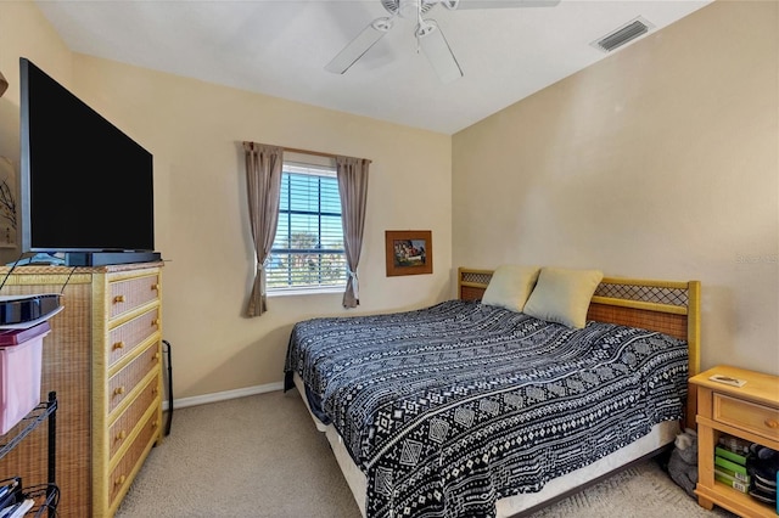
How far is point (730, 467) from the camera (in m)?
1.64
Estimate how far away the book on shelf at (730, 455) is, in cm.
165.6
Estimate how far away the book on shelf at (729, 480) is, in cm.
162.8
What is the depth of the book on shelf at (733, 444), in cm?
170.0
